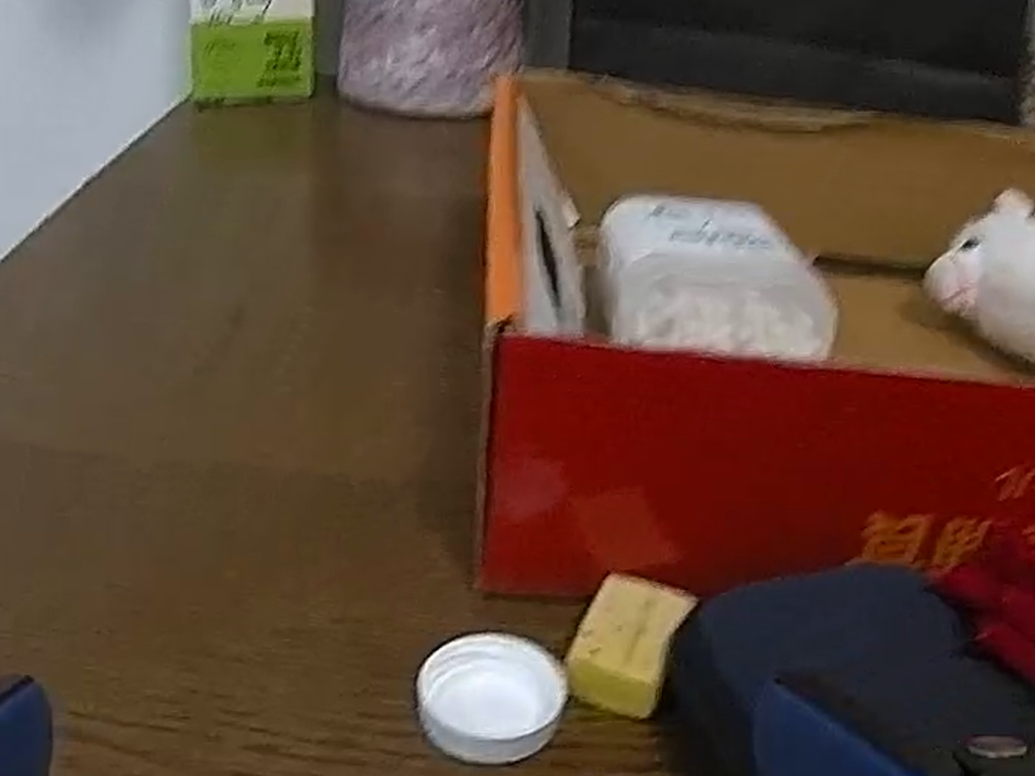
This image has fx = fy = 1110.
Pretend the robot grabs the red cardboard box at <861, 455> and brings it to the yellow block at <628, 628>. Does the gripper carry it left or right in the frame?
left

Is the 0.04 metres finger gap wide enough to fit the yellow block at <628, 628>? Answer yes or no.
yes

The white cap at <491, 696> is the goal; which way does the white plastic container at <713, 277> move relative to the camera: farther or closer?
closer

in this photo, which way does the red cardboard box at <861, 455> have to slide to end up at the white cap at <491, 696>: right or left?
left

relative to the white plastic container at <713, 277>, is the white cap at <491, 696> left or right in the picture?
left

